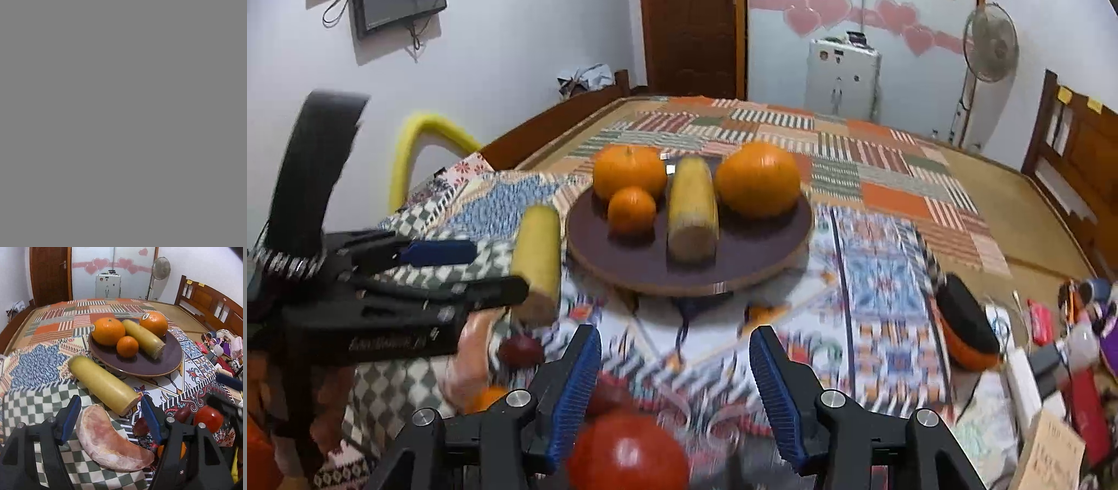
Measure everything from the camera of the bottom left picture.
Prompt: Depth estimate for the dark purple plate at x=172, y=357, please. Tell me briefly.
Response: 20.9 cm or so.

Prompt: Is the distance from the camera to the pink pomelo wedge at x=111, y=439 greater than the distance to the surface at x=178, y=288? Answer yes or no.
Response: no

Prompt: What's the camera depth reading for the surface at x=141, y=395? Tell me briefly.
Response: Depth: 16.9 cm.

